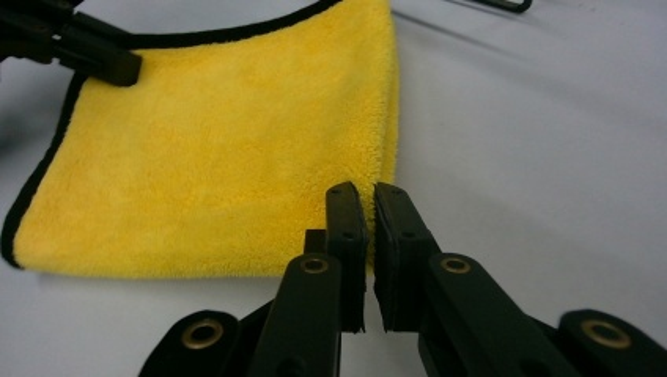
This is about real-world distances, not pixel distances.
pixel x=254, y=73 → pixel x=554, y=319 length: 18.9 centimetres
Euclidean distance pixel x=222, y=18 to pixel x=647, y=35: 24.9 centimetres
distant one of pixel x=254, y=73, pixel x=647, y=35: Pixel x=254, y=73
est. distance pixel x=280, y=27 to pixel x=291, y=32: 1.2 centimetres
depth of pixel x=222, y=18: 25.2 centimetres
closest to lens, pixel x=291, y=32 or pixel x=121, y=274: Pixel x=121, y=274
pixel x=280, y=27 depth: 21.7 centimetres
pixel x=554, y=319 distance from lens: 11.3 centimetres
